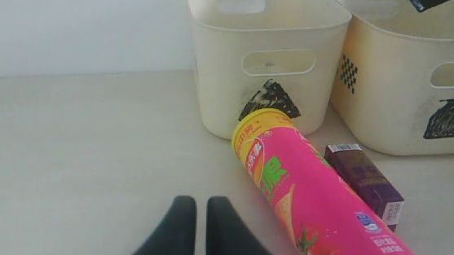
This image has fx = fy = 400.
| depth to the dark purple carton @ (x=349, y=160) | 358 millimeters |
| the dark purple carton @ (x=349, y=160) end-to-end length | 84 millimeters |
